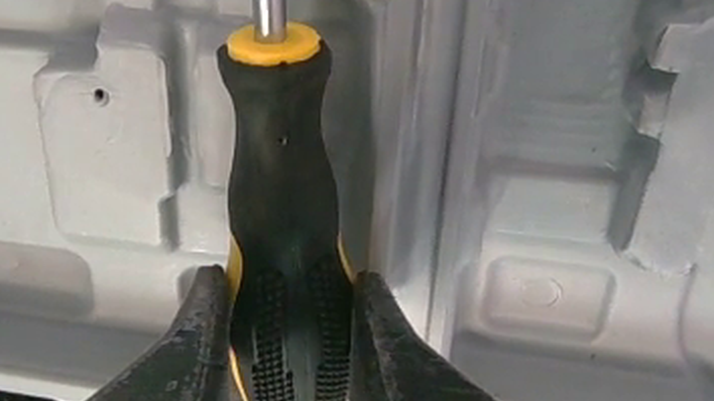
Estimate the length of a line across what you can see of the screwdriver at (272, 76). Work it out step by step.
Actual size: about 1.6 cm
Edges: (225, 78), (330, 74)
Size in the image = sqrt((330 - 225)^2 + (78 - 74)^2) = 105 px
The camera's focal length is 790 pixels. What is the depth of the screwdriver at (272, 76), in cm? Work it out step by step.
Distance = focal length * actual size / size in the image = 790 * 1.6 / 105 = 12.0 cm
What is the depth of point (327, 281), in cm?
13.5
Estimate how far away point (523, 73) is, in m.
0.142
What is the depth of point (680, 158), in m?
0.133
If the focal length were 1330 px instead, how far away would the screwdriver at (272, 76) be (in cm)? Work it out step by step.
Distance = focal length * actual size / size in the image = 1330 * 1.6 / 105 = 20.3 cm
